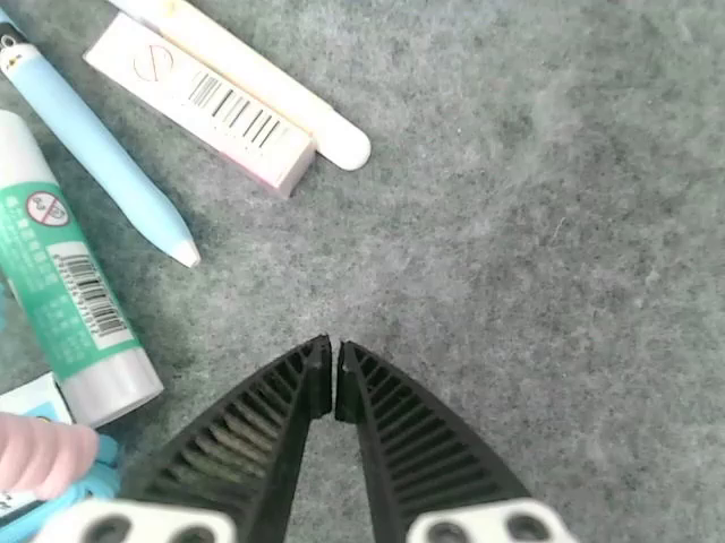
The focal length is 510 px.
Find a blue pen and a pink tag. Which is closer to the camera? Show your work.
Blue pen: pixel (102, 160), depth ≈ 13.2 cm
Pink tag: pixel (40, 453), depth ≈ 10.1 cm
Depths: 10.1 < 13.2
Closer to the camera: pink tag
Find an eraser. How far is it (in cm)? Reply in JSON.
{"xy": [198, 100], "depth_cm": 12.7}
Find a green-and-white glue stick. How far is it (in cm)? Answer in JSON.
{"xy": [64, 289], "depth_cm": 12.0}
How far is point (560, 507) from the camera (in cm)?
13.1
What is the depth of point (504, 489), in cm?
8.3
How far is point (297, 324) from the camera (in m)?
0.136
